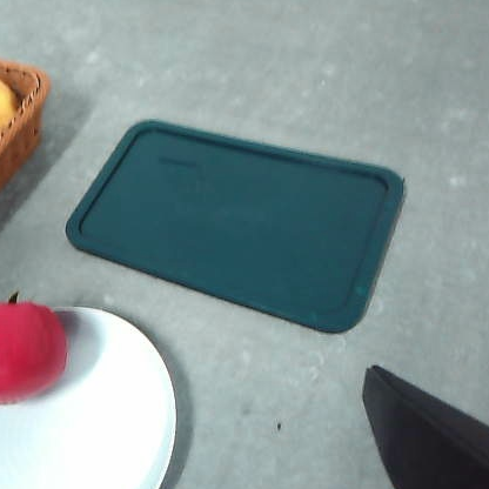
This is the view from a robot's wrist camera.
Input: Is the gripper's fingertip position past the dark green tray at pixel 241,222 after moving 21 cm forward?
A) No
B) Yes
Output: A
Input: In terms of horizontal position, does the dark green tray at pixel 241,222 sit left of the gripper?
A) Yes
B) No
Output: B
